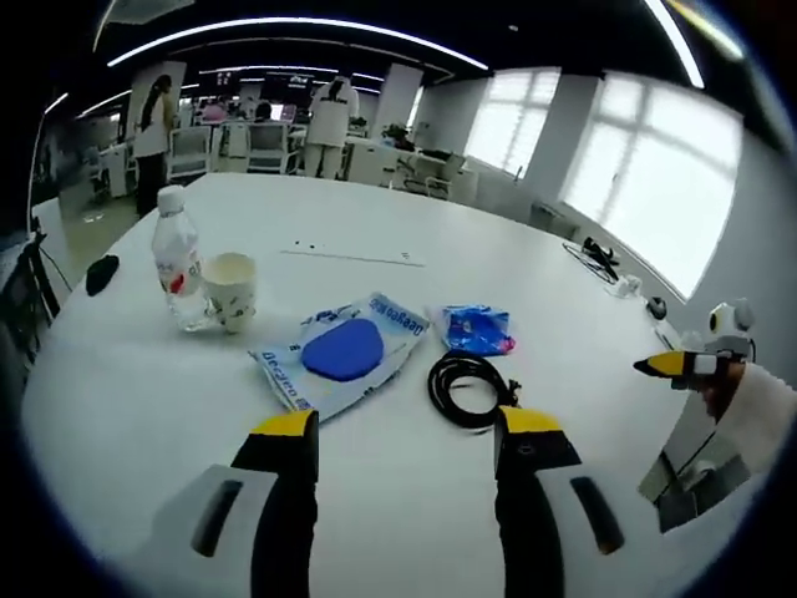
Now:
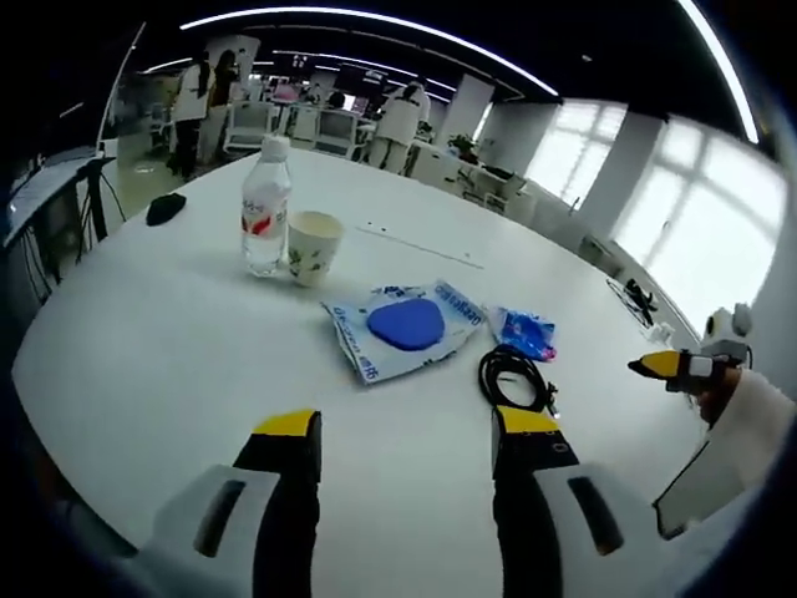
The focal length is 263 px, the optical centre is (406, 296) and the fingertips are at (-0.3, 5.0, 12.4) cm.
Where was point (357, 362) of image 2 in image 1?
[294, 406]
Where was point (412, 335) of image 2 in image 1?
[350, 363]
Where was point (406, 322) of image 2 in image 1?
[342, 349]
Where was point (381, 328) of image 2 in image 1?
[316, 362]
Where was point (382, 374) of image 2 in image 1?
[323, 414]
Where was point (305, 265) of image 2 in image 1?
[228, 313]
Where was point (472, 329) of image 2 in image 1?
[415, 341]
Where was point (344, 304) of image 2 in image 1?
[273, 346]
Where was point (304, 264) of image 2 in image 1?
[226, 312]
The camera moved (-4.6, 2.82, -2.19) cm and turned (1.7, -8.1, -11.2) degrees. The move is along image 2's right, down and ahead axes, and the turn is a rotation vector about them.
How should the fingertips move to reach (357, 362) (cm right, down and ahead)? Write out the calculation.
Match in image 1: (294, 406)
Lens distortion: too large to triangulate
Estimated depth ~ 25.4 cm
Right of the camera ~ -4.9 cm
Down from the camera ~ 6.6 cm
Offset = (right, down, depth) - fingertips = (-4.9, 6.6, 25.4) - (-0.3, 5.0, 12.4) = (-4.6, 1.6, 13.0) cm
Between the fingers? no
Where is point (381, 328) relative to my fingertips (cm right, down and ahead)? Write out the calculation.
Match in image 1: (316, 362)
Lens distortion: too large to triangulate
Estimated depth ~ 30.7 cm
Right of the camera = (x - centre x) * depth / focal length = (381 - 406) * 30.7 / 263 = -2.9 cm
Down from the camera = (y - centre y) * depth / focal length = (328 - 296) * 30.7 / 263 = 3.7 cm
Offset = (right, down, depth) - fingertips = (-2.9, 3.7, 30.7) - (-0.3, 5.0, 12.4) = (-2.6, -1.3, 18.3) cm
Between the fingers? no
